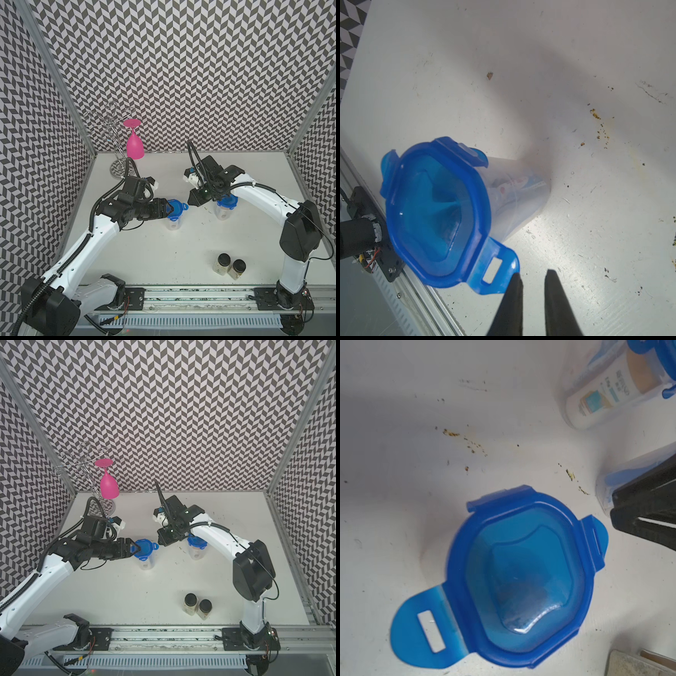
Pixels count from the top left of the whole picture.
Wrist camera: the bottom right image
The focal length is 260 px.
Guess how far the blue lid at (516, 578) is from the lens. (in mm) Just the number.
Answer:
139
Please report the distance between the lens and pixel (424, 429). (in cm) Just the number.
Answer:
27.3
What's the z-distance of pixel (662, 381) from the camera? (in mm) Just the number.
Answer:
228
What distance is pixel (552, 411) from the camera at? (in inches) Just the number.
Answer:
13.5
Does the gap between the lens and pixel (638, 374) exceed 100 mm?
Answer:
yes
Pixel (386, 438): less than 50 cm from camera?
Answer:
yes
